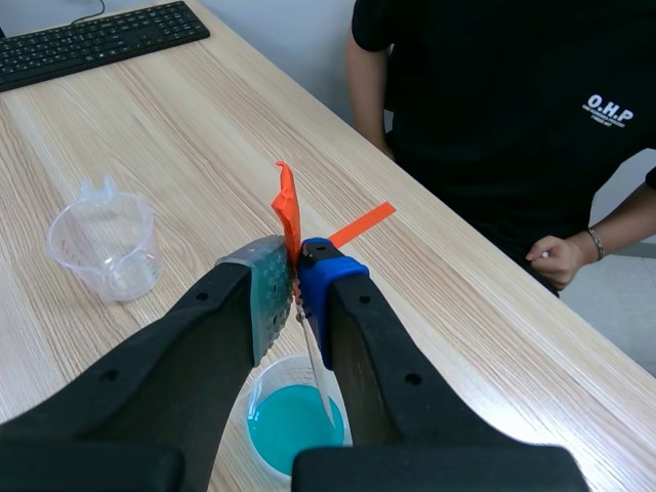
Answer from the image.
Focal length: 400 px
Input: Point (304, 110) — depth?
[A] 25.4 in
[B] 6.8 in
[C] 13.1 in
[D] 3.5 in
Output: A
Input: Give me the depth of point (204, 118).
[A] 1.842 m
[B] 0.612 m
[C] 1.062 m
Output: B
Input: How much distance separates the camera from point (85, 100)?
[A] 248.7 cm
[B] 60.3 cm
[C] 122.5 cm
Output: B
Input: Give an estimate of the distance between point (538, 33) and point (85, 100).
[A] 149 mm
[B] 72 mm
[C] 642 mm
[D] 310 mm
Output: C
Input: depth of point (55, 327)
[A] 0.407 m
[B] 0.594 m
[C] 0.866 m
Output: A
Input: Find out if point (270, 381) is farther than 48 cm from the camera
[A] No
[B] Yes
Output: A
